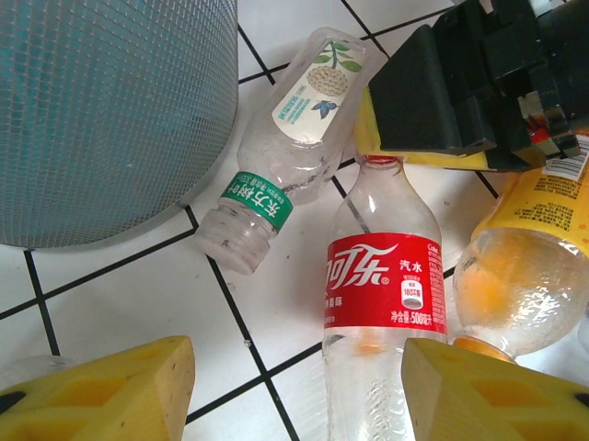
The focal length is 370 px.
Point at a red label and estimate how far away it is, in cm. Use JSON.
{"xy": [385, 276], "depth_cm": 16.9}
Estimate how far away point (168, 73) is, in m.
0.147
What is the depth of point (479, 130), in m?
0.151
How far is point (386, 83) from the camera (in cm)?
17.7
